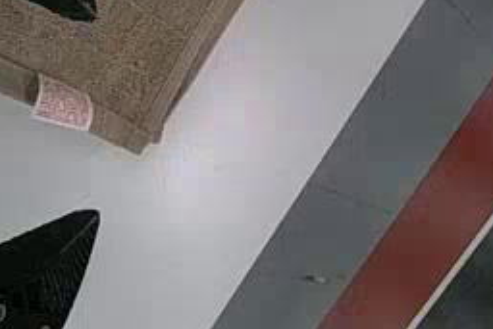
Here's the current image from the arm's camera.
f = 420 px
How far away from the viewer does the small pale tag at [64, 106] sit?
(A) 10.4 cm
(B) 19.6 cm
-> B
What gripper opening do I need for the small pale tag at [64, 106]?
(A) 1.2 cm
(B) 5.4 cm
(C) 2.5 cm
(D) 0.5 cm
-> C
